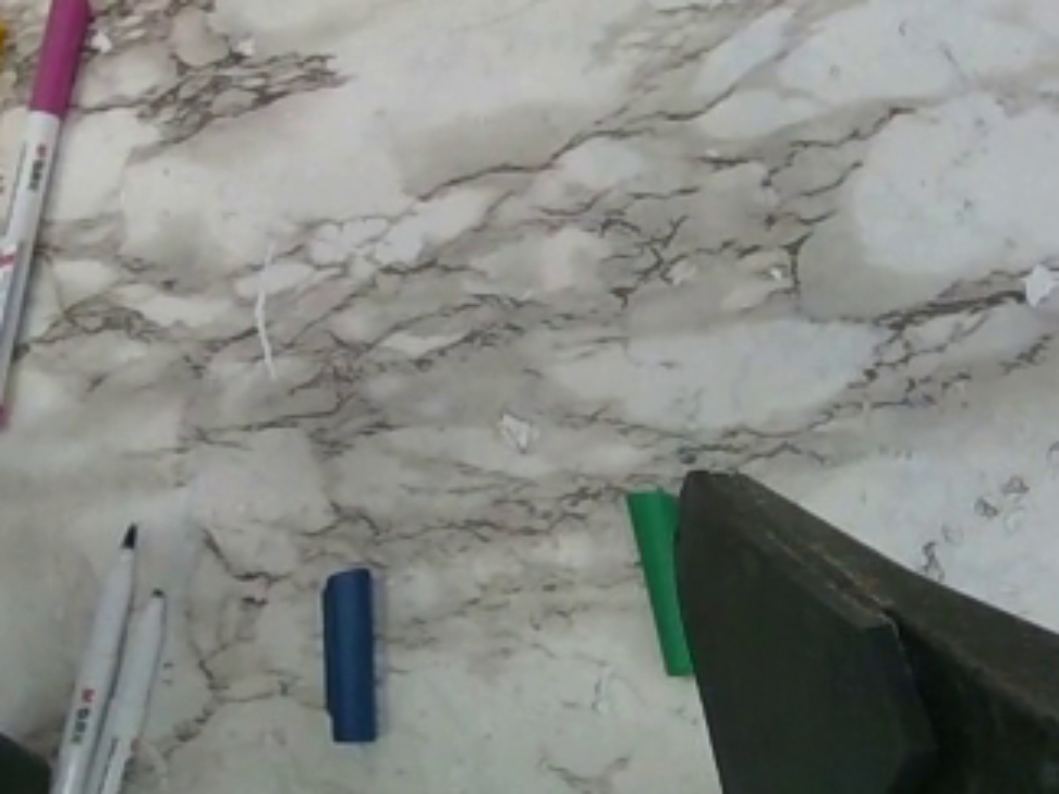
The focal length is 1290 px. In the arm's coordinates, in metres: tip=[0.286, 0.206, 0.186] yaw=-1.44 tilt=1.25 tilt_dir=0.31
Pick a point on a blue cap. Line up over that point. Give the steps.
Blue cap: at (344, 599)
Spot straight below the gripper: (660, 631)
Gap right in the picture ~ -0.075 m
Gap up in the picture ~ 0.011 m
Picture right, in the arm's axes = (cos(yaw), sin(yaw)) = (cos(-1.44), sin(-1.44)) = (0.130, -0.991)
Picture up, in the arm's axes = (-sin(yaw), cos(yaw)) = (0.991, 0.130)
Move = gap right * picture right + gap up * picture up = -0.075 * (0.130, -0.991) + 0.011 * (0.991, 0.130) = (0.001, 0.076) m
New position = tip + move = (0.286, 0.206) + (0.001, 0.076) = (0.287, 0.282) m
Distance to move = sqrt(0.001**2 + 0.076**2) = 0.076 m
Already lined up (within 0.02 m)? 0.076 >= 0.02, so no
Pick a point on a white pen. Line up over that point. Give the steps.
White pen: at (76, 769)
Spot straight below the gripper: (660, 631)
Gap right in the picture ~ -0.157 m
Gap up in the picture ~ -0.029 m
Picture right, in the arm's axes = (cos(yaw), sin(yaw)) = (cos(-1.44), sin(-1.44)) = (0.130, -0.991)
Picture up, in the arm's axes = (-sin(yaw), cos(yaw)) = (0.991, 0.130)
Move = gap right * picture right + gap up * picture up = -0.157 * (0.130, -0.991) + (-0.029) * (0.991, 0.130) = (-0.049, 0.152) m
New position = tip + move = (0.286, 0.206) + (-0.049, 0.152) = (0.237, 0.358) m
Distance to move = sqrt((-0.049)**2 + 0.152**2) = 0.160 m
Already lined up (within 0.02 m)? 0.160 >= 0.02, so no
